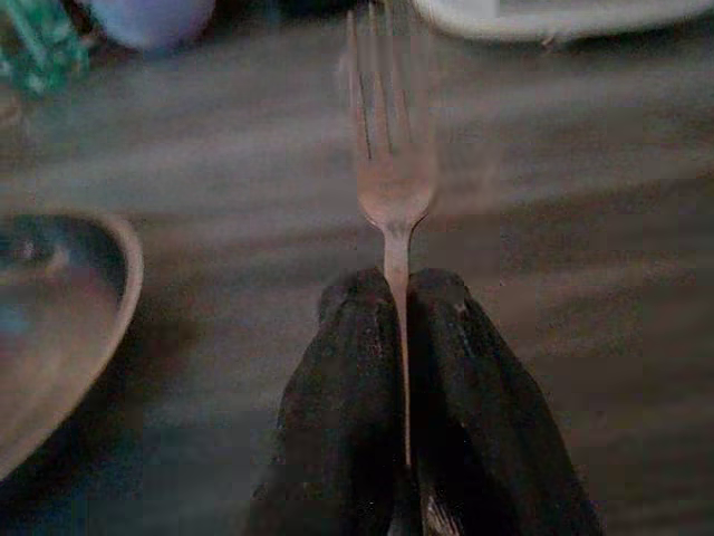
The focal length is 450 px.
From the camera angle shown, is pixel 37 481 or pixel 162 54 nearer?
pixel 37 481

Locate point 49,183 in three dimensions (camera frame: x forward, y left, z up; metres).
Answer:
(0.260, 0.177, 0.044)

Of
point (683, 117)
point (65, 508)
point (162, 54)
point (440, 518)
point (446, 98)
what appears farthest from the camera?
point (162, 54)

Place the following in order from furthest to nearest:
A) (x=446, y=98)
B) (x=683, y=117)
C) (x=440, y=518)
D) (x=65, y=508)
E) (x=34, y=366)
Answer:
(x=446, y=98), (x=683, y=117), (x=34, y=366), (x=65, y=508), (x=440, y=518)

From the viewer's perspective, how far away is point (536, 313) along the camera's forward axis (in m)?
0.146

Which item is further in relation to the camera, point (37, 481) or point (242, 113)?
point (242, 113)

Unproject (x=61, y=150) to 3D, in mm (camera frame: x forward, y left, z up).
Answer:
(293, 191, 72)

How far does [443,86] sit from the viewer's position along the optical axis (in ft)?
0.938

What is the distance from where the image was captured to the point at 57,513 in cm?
11.9

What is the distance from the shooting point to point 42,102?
0.364m

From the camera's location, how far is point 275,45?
395 millimetres

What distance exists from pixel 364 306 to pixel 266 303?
0.094 m

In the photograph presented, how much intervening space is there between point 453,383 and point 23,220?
0.191 m

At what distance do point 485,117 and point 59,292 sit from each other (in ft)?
0.716

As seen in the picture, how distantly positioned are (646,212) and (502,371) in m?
0.147

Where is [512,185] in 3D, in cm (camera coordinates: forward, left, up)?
(20.0, -6.9, 3.3)

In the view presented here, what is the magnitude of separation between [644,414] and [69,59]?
0.490 m

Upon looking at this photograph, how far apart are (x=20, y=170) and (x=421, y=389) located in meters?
0.309

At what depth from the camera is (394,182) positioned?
0.128m

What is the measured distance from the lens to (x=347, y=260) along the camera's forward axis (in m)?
0.176

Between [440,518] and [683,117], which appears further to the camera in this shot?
[683,117]

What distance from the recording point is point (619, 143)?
0.701 ft

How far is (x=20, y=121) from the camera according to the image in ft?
1.119
